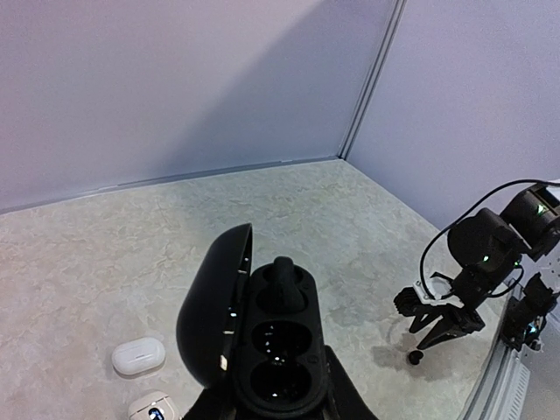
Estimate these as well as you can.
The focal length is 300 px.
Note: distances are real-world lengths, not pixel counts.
Q: What is the Euclidean distance between pixel x=87, y=175 and pixel x=263, y=80?
A: 45.5 cm
Q: How much is the distance from pixel x=525, y=173 to pixel x=332, y=339?
A: 69.7 cm
Q: Estimate, in the real 3D scene, the distance from pixel x=168, y=342 to pixel x=38, y=152.
A: 41.7 cm
Q: What depth would a depth sensor at the camera report for pixel x=168, y=342?
A: 33.9 cm
Q: Distance of pixel x=87, y=175 from the lens?
A: 52.2 cm
Q: So how far away from us is pixel x=38, y=152 in this picture?
A: 42.4 cm
Q: How far is pixel x=332, y=339 from where the picture was taken?
A: 41.3 cm
